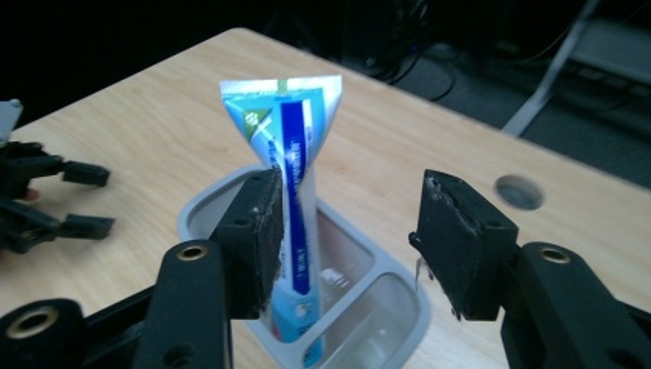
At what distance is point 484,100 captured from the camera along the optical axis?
1496mm

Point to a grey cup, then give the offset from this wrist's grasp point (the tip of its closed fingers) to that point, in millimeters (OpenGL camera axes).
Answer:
(392, 306), offset (28, -60, -70)

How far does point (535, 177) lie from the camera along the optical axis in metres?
0.365

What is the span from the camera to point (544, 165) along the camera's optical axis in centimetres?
37.7

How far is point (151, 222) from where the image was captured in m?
0.333

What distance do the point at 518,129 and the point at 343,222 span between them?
4.557ft

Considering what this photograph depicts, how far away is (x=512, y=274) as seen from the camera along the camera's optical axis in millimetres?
69

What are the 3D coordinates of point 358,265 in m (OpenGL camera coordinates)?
(0.020, -0.047, -0.196)

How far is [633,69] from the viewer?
120.3 cm

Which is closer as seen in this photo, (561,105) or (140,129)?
(140,129)

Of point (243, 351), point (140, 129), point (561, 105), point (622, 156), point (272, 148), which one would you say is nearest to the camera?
point (272, 148)

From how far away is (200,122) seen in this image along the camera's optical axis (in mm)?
430

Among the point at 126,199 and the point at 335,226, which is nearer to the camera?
the point at 335,226

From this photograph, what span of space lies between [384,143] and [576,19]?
130.5 centimetres

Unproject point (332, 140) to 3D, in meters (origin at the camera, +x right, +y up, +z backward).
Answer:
(0.009, 0.053, -0.407)

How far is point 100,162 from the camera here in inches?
15.21

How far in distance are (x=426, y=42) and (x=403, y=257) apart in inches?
66.13

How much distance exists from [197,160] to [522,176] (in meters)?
0.367
